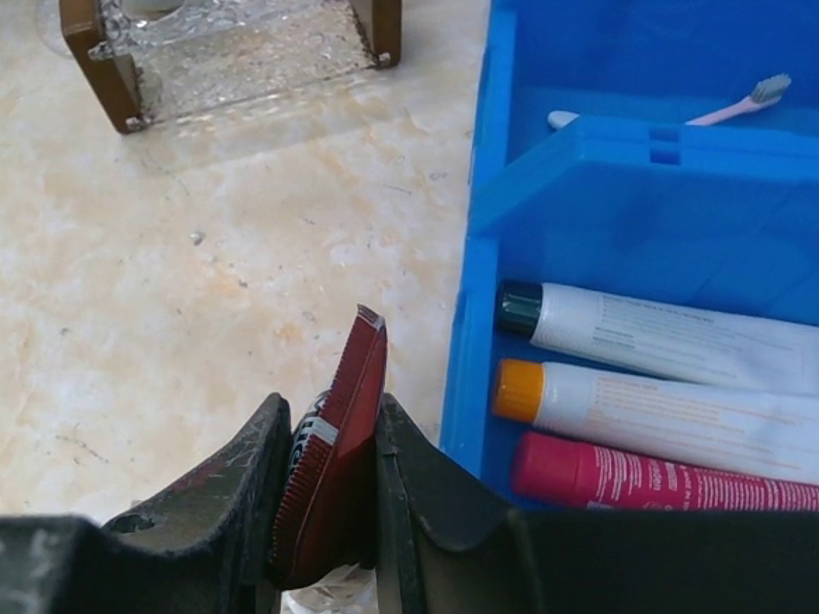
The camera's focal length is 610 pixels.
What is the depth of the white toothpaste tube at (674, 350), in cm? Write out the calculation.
Actual size ≈ 3.4 cm
Edges: (670, 377), (681, 306)
Apparent size = √((681 - 670)² + (377 - 306)²) = 72 px
Depth = focal length × actual size / apparent size = 610 × 3.4 / 72 = 28.8 cm
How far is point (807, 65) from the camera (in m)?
0.336
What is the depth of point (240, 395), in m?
0.311
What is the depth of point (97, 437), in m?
0.306
